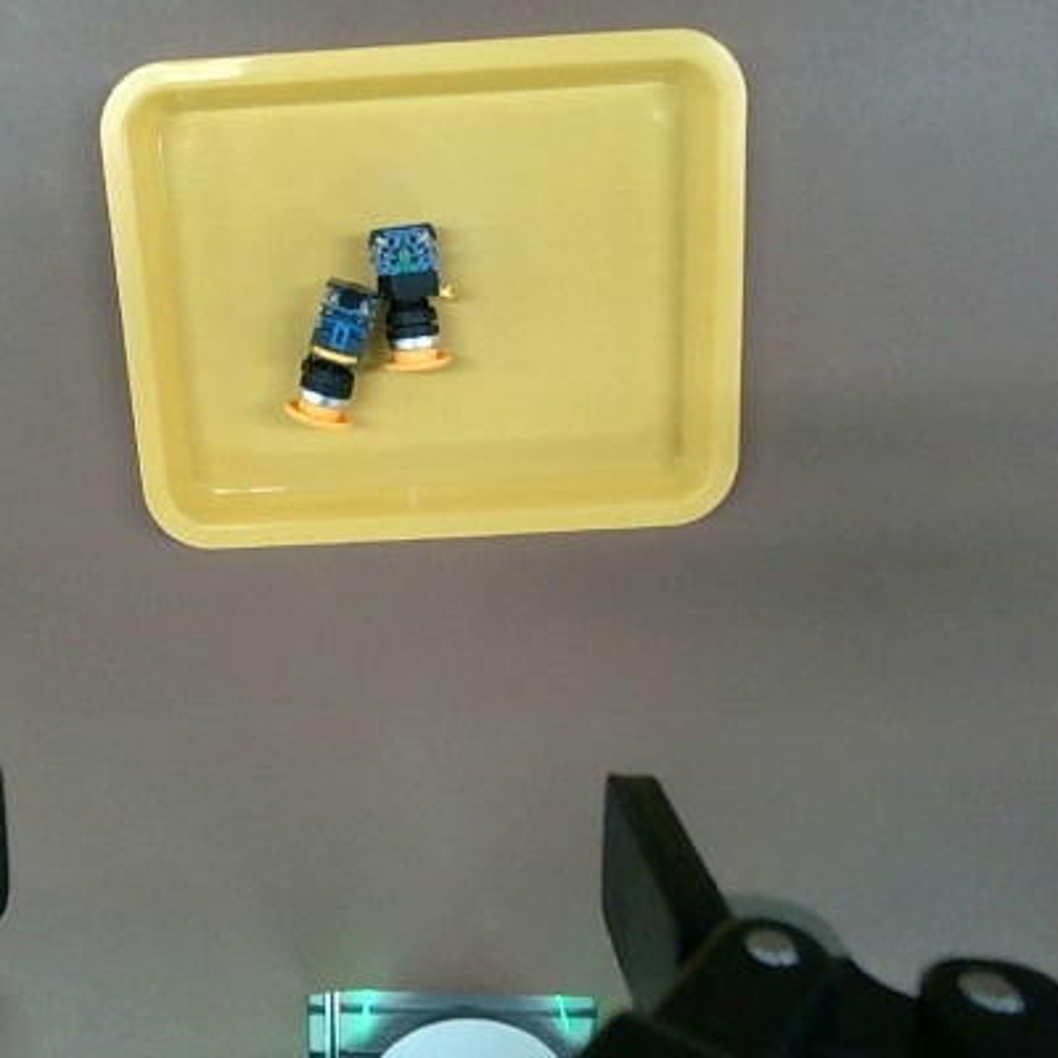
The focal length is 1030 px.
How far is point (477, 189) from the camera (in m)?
0.56
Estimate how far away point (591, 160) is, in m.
0.56
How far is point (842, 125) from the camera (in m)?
0.55
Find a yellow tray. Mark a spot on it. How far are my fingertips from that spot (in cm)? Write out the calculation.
Where the fingertips would meet: at (317, 799), depth ~ 16.4 cm
Yellow tray: at (694, 289), depth ~ 56.6 cm
Ahead = object depth - fingertip depth = 56.6 - 16.4 = 40.2 cm
Right of the fingertips ~ 18.2 cm
Down from the fingertips ~ -13.6 cm
Distance = sqrt(ahead**2 + right**2 + down**2) = sqrt(40.2**2 + 18.2**2 + (-13.6)**2) = 46.2 cm
